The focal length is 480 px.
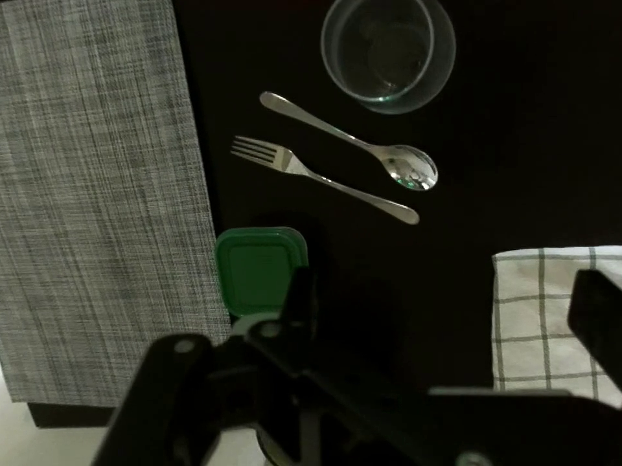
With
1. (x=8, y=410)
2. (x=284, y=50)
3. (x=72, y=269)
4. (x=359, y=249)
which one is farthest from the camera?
(x=8, y=410)

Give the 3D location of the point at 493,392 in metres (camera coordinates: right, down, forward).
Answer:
(0.038, 0.033, 0.095)

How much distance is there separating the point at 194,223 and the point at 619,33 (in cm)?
39.6

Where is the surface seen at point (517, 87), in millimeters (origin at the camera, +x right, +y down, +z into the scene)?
(163, -116, 364)

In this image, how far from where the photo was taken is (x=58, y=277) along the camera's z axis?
0.558m

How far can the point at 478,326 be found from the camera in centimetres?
42.8

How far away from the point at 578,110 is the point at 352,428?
0.362m

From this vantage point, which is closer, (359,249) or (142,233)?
(359,249)

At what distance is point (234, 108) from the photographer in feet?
1.451

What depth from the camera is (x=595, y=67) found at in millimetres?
343

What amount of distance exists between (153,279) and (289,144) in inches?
8.34

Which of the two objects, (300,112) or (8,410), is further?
(8,410)

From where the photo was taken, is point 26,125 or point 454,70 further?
point 26,125

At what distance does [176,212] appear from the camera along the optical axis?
48.2cm

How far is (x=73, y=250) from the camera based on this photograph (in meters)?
0.537

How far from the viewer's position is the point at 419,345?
453 millimetres

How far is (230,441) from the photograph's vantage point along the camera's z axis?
0.536 meters

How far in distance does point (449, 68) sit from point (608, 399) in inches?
12.18

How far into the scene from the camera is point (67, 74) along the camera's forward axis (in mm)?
470

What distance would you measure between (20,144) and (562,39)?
1.688 feet

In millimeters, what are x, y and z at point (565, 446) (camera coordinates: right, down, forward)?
(44, 37, 79)

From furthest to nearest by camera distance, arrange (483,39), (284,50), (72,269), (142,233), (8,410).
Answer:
1. (8,410)
2. (72,269)
3. (142,233)
4. (284,50)
5. (483,39)

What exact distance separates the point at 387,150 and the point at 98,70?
0.911 feet
